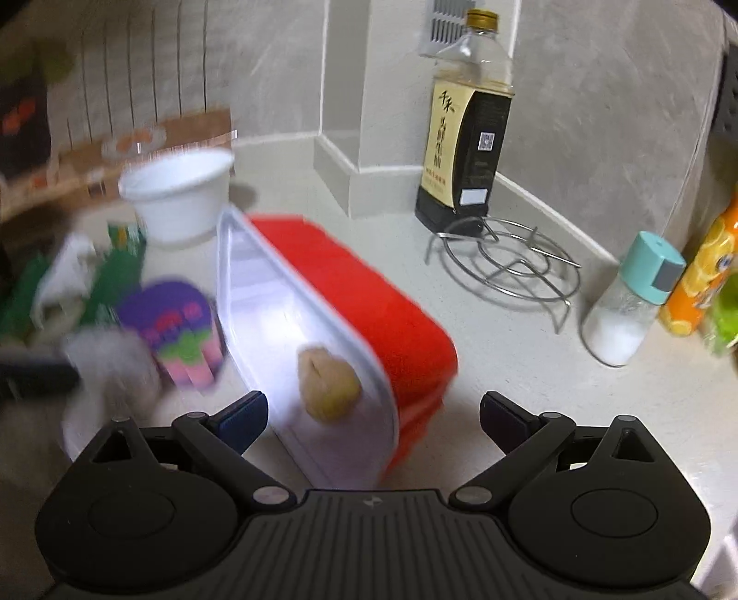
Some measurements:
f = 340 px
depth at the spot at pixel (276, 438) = 20.0 cm
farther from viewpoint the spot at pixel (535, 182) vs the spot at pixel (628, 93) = the spot at pixel (535, 182)
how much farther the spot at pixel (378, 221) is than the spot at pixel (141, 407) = 22.3 cm
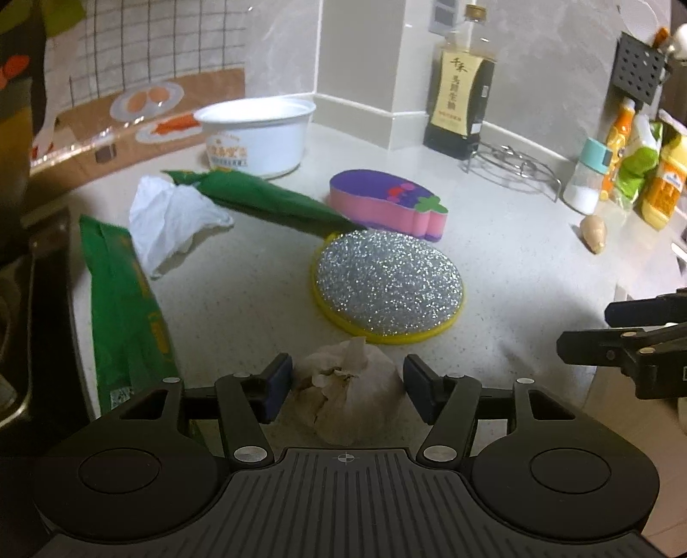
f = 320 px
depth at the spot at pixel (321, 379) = 12.8 cm
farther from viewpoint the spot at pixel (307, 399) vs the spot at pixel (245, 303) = the spot at pixel (245, 303)
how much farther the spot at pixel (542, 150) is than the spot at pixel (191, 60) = 8.8 cm
